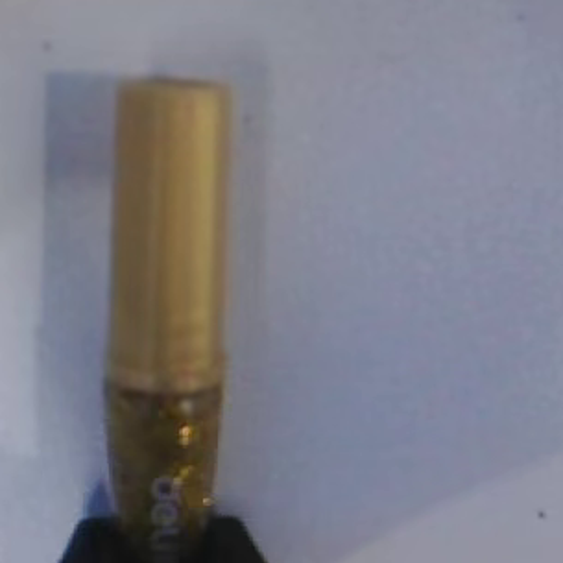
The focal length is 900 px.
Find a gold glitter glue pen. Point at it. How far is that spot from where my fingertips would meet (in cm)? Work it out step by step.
Where the fingertips would meet: at (153, 543), depth ≈ 12.1 cm
Gold glitter glue pen: at (165, 370), depth ≈ 10.2 cm
Ahead = object depth − fingertip depth = 10.2 − 12.1 = -1.9 cm
Right of the fingertips ≈ 0.1 cm
Down from the fingertips ≈ -2.4 cm
Straight-line distance = √(ahead² + right² + down²) = √((-1.9)² + 0.1² + (-2.4)²) = 3.1 cm
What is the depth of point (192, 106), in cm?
9.6
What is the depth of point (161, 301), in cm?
10.0
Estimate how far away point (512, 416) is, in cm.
11.5
